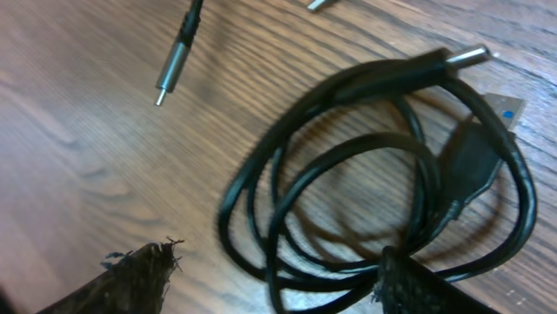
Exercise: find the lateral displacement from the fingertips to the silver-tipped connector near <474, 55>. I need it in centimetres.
I'd say 7.4 cm right.
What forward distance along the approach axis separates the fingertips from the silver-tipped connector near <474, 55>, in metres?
0.039 m along the approach axis.
